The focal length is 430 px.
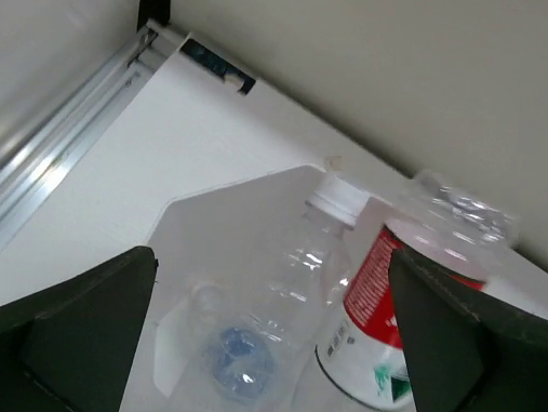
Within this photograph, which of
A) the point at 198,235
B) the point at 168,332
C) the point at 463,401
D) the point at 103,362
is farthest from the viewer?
the point at 198,235

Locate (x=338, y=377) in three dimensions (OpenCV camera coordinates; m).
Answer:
(0.036, 0.095, 0.232)

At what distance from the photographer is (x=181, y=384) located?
1.518ft

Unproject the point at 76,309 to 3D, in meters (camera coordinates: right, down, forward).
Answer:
(-0.045, 0.024, 0.097)

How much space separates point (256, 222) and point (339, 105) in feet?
0.655

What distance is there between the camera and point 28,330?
80mm

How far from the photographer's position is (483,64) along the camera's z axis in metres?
0.416

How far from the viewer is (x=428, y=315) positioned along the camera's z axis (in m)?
0.108

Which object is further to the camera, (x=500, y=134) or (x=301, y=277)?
(x=301, y=277)

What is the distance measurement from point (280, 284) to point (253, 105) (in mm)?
252

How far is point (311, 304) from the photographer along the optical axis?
533 millimetres

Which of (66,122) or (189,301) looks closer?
(189,301)

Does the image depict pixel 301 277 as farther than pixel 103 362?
Yes

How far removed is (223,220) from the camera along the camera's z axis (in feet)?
1.756

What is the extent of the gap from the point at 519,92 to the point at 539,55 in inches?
1.86

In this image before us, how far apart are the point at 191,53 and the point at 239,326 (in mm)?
375

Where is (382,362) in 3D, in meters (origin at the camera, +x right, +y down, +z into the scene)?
(0.057, 0.082, 0.219)

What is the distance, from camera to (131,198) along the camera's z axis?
511mm

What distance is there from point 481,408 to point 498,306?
0.074ft

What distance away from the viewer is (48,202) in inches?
19.04

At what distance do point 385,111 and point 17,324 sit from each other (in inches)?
20.77

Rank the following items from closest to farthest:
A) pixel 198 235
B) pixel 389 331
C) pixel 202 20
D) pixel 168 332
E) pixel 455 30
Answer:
1. pixel 389 331
2. pixel 455 30
3. pixel 168 332
4. pixel 198 235
5. pixel 202 20

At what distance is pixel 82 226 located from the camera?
0.486 m
